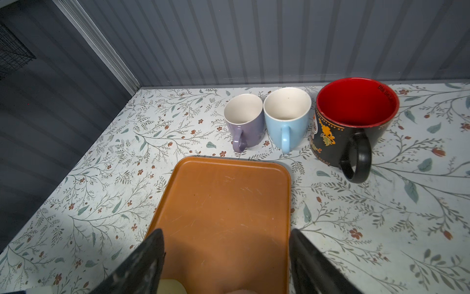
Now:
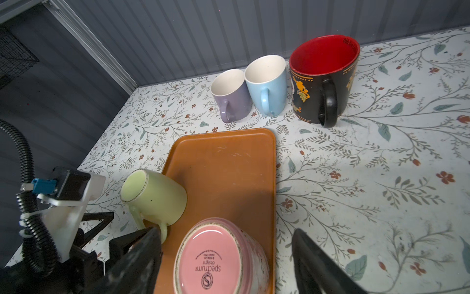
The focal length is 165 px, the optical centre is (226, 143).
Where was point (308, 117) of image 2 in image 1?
[328, 160]
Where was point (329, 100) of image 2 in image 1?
[362, 156]
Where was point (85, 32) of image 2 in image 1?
[89, 25]
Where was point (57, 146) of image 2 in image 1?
[48, 147]
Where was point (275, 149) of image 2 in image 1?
[289, 191]
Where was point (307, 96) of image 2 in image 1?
[332, 142]
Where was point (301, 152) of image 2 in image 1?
[318, 199]
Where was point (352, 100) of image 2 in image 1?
[376, 146]
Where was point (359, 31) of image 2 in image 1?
[384, 68]
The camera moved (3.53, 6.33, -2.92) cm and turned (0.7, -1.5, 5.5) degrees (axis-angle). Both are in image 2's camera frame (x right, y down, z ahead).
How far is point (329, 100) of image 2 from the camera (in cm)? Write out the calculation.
In image 1: (362, 156)
Lens distortion: small
Without the rotation = (362, 156) rotated by (-0.7, 1.5, -5.5) degrees = (370, 145)
Parallax in y = 145 − 100 = 45 px
Pixels from centre = 145 − 143 = 2 px
Depth = (focal length × move down − pixels from centre × move ahead) ÷ parallax = (165 × 6.33 − 2 × (-2.92)) ÷ 45 = (1044.45 − (-5.84)) ÷ 45 = 1050.29 ÷ 45 = 23.3 cm
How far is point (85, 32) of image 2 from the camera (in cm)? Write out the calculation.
In image 1: (89, 25)
Lens distortion: small, but non-square pixels can throw off triangulation
Estimated depth ≈ 63.3 cm
